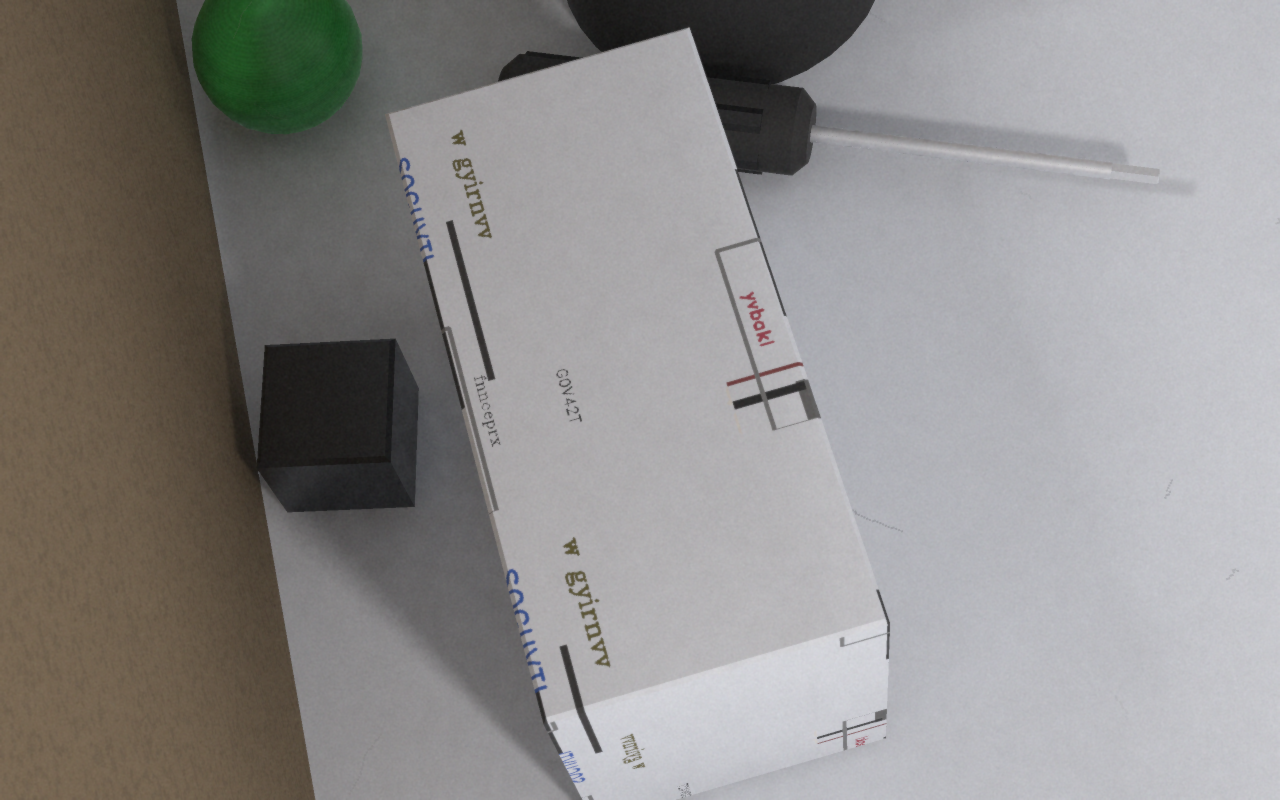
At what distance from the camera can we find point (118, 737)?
0.298 m

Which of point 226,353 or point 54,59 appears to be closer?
point 54,59

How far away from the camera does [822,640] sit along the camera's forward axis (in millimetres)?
355

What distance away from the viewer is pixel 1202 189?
0.465 metres

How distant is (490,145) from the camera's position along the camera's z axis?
0.398 m

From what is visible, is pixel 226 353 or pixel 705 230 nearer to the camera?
pixel 705 230

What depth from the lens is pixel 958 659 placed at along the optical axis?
42.9 cm

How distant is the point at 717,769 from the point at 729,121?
0.457ft

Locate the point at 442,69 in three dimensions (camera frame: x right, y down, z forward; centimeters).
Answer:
(-4.5, -7.6, 49.6)

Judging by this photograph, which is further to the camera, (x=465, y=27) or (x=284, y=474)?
(x=465, y=27)

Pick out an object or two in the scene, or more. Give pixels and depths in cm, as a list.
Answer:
- cube (338, 425): 43.2 cm

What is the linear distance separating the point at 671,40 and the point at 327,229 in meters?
0.113

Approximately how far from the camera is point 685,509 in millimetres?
366

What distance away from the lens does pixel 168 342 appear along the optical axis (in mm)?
400

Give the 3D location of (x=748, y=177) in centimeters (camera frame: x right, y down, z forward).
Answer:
(2.4, -4.9, 47.7)

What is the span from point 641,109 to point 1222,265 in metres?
0.139

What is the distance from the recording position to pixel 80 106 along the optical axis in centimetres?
37.7

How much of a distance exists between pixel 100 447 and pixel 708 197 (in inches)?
4.74
